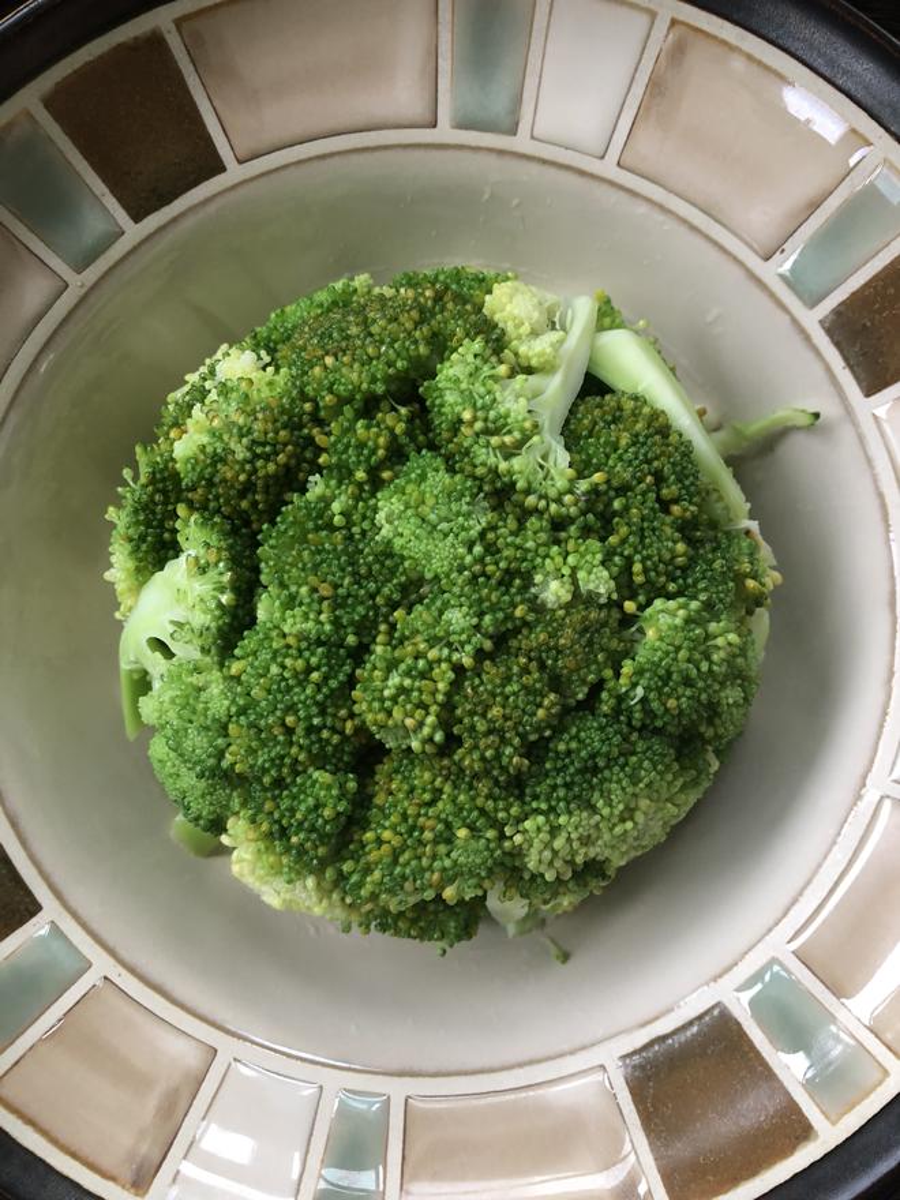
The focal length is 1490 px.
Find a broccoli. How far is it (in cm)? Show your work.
Position in the image: (435, 600)
Opposite edges: (293, 906), (593, 295)
Span in the image = sqrt((593 - 293)^2 + (906 - 295)^2) = 681 px
Actual span ≈ 13.7 cm
Depth = focal length * actual span / span in the image = 1490 * 13.7 / 681 = 30.0 cm
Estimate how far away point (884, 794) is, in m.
0.32
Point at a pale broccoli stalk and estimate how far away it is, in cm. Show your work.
Position in the image: (681, 411)
Opposite edges: (596, 334), (754, 525)
Span in the image = sqrt((754 - 596)^2 + (525 - 334)^2) = 248 px
Actual span ≈ 5.2 cm
Depth = focal length * actual span / span in the image = 1490 * 5.2 / 248 = 31.2 cm
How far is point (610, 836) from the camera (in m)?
0.30
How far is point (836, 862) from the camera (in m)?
0.32
